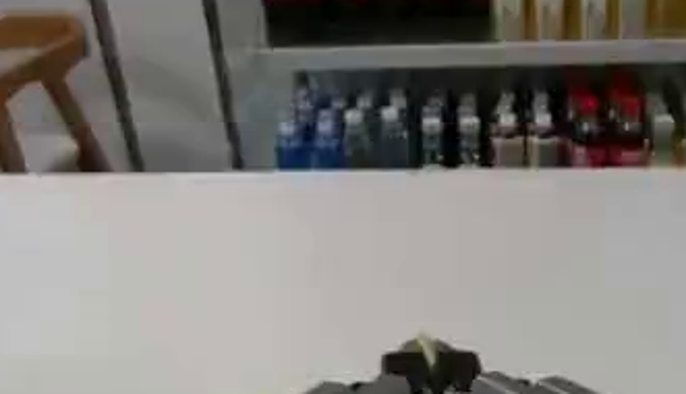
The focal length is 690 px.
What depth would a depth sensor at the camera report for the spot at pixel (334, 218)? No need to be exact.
roughly 52 centimeters
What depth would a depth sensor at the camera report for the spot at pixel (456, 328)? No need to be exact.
roughly 38 centimeters
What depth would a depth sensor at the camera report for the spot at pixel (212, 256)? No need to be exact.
roughly 49 centimeters
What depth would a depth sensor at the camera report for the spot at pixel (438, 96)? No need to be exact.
roughly 145 centimeters
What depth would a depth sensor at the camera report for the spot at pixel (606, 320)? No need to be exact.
roughly 37 centimeters
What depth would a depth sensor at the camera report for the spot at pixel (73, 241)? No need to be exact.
roughly 53 centimeters
